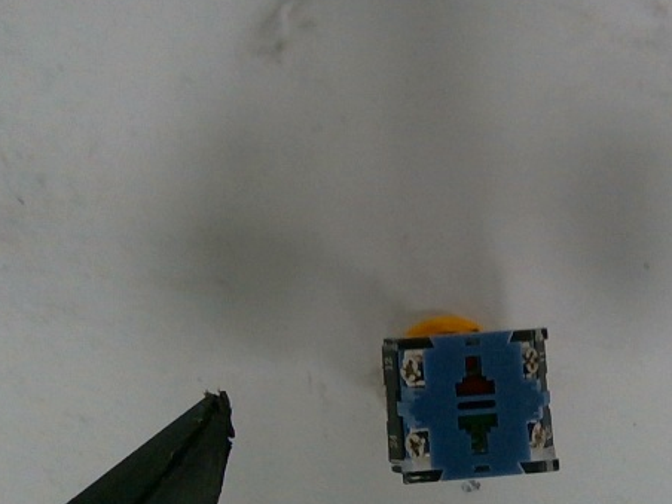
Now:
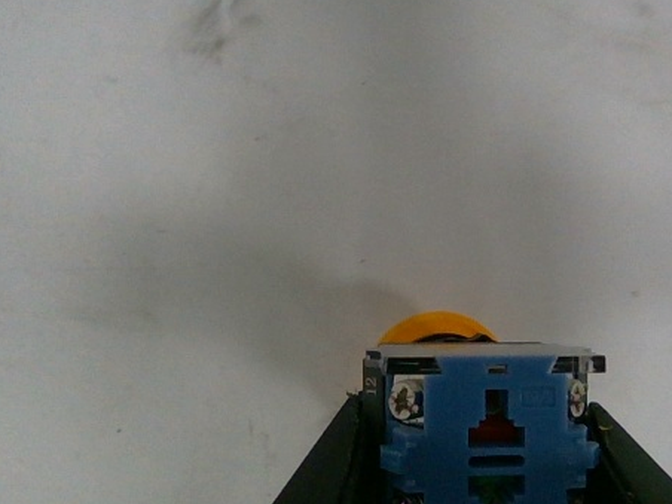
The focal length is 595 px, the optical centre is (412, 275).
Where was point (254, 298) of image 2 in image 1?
[312, 267]
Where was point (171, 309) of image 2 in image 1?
[241, 277]
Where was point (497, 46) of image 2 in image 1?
[524, 45]
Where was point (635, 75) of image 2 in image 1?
[649, 69]
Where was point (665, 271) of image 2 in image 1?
out of view
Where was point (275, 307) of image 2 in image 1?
[330, 275]
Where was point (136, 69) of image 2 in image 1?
[208, 69]
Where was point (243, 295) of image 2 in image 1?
[302, 265]
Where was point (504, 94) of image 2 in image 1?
[530, 88]
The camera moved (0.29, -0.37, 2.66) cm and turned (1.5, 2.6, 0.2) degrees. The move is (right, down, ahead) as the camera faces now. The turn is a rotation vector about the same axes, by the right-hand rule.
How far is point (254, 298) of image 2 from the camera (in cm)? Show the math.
In image 1: (312, 267)
Lens distortion: small
With the camera's turn undone = (312, 267) rotated by (-1.5, -2.6, -0.2) degrees = (284, 283)
Disparity in x = 284 - 254 = 30 px
Pixels from centre = 284 - 412 = -128 px
Depth = (focal length * move right - pixels from centre * move ahead) / disparity = (595 * 0.29 - (-128) * 2.66) / 30 = (172.55 - (-340.48)) / 30 = 513.03 / 30 = 17.1 cm
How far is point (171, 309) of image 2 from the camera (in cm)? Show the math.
In image 1: (241, 277)
Lens distortion: small
With the camera's turn undone = (241, 277) rotated by (-1.5, -2.6, -0.2) degrees = (211, 293)
Disparity in x = 211 - 171 = 40 px
Pixels from centre = 211 - 412 = -201 px
Depth = (focal length * move right - pixels from centre * move ahead) / disparity = (595 * 0.29 - (-201) * 2.66) / 40 = (172.55 - (-534.66)) / 40 = 707.21 / 40 = 17.7 cm
